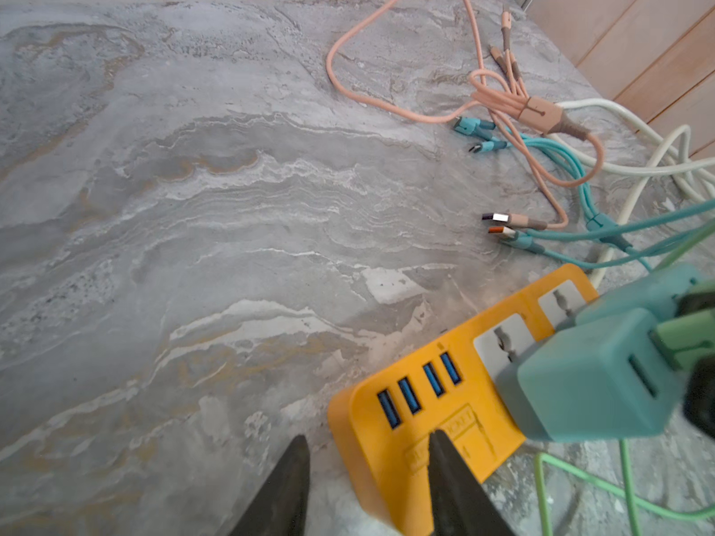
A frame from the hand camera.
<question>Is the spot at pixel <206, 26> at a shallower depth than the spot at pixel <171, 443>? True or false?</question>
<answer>false</answer>
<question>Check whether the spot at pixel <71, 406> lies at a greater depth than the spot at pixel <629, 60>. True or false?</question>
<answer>false</answer>
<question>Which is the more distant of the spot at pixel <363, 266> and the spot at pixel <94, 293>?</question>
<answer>The spot at pixel <363, 266> is the more distant one.</answer>
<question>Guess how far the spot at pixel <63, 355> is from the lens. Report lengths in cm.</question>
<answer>That's 10.7 centimetres.</answer>
